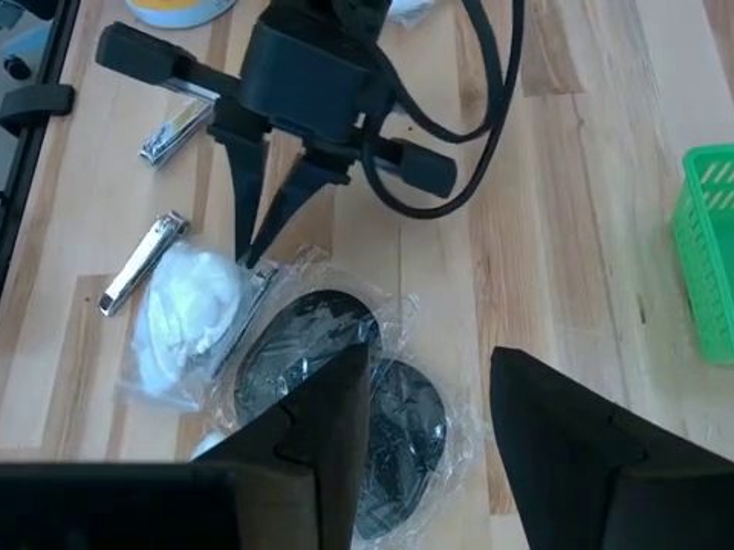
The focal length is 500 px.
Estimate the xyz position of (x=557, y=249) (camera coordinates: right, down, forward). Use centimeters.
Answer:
(11.6, -1.5, 29.8)

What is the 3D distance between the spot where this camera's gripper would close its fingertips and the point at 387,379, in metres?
0.171

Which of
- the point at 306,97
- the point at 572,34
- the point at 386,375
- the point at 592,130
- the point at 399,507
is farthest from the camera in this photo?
the point at 572,34

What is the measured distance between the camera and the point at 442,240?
12.27 inches

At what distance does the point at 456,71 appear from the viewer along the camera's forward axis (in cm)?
35.7

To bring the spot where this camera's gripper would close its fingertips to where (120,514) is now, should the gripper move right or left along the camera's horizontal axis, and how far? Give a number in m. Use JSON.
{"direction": "left", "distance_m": 0.032}

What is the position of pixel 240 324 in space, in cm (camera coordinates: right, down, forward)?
(-7.6, 3.0, 30.5)

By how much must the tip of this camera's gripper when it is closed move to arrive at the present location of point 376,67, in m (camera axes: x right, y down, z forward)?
(-0.010, -0.104, 0.095)

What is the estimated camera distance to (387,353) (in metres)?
0.290

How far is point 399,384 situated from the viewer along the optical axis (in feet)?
0.895

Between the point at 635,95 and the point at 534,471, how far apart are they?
329 millimetres

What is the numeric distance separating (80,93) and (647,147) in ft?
1.394

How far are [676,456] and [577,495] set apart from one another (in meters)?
0.014

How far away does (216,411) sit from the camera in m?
0.294

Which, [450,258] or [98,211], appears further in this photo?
[98,211]

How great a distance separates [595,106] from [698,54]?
0.082m

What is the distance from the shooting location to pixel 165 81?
9.32 inches

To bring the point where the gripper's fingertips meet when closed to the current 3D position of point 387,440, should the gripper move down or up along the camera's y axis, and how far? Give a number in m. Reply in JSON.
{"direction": "down", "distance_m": 0.068}

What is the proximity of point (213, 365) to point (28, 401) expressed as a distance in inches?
4.88

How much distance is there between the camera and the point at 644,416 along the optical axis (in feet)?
0.849

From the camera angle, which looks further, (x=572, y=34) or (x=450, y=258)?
(x=572, y=34)

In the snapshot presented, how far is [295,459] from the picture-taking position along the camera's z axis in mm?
59

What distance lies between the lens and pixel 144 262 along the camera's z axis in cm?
32.9

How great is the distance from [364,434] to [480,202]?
24.5 centimetres

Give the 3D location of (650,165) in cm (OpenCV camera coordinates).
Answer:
(18.0, -6.9, 30.8)

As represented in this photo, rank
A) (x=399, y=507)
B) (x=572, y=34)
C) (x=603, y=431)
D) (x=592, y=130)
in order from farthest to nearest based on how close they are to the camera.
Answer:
(x=572, y=34) > (x=592, y=130) > (x=399, y=507) > (x=603, y=431)

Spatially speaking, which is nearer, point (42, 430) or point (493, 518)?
point (493, 518)
